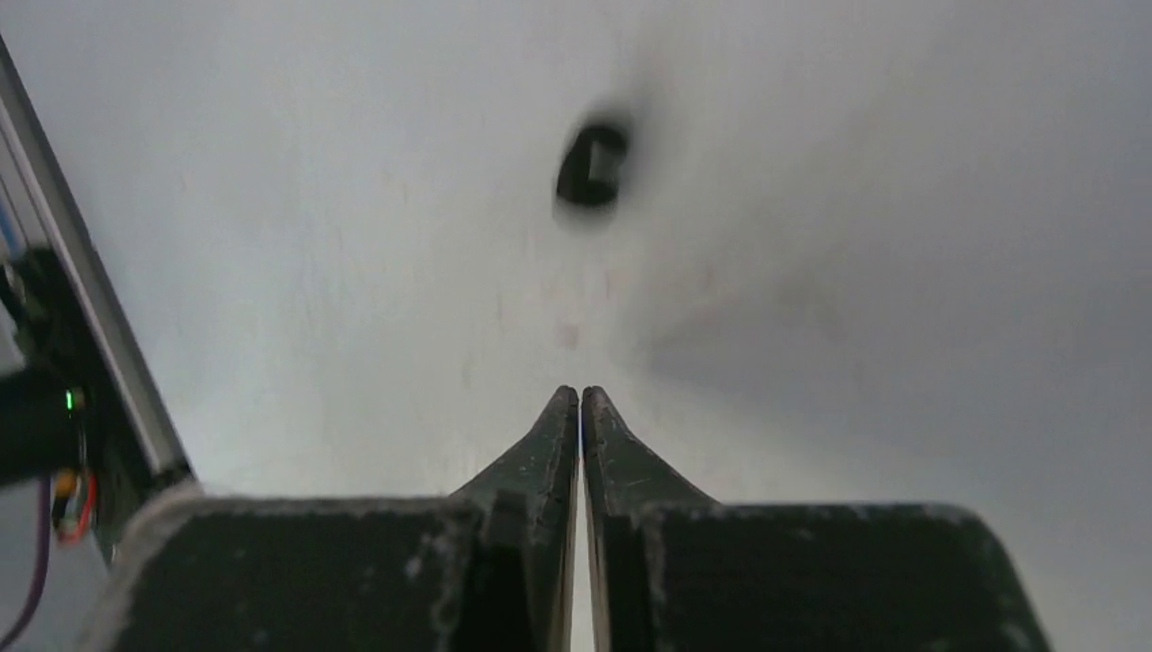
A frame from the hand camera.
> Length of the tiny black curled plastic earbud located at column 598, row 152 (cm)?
I'd say 2.4 cm.
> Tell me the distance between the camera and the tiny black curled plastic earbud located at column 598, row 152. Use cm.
Approximately 15.2 cm.
